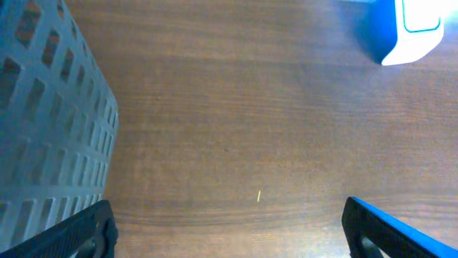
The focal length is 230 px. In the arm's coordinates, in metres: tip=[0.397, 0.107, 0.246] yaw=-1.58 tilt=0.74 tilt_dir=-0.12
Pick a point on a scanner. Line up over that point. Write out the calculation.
Scanner: pixel (404, 29)
Going straight down, the gripper lands at: (212, 201)
Error right in the image ≈ 0.304 m
Error up in the image ≈ 0.270 m
Image right, in the arm's axes = (cos(yaw), sin(yaw)) = (cos(-1.58), sin(-1.58)) = (-0.009, -1.000)
Image up, in the arm's axes = (-sin(yaw), cos(yaw)) = (1.000, -0.009)
Move = error right × image right + error up × image up = 0.304 × (-0.009, -1.000) + 0.270 × (1.000, -0.009) = (0.267, -0.306) m
Target = tip + move = (0.397, 0.107) + (0.267, -0.306) = (0.664, -0.199) m
Length of the move = √(0.267² + (-0.306)²) = 0.406 m
Lined up before the move (within 0.02 m)? 0.406 ≥ 0.02, so no
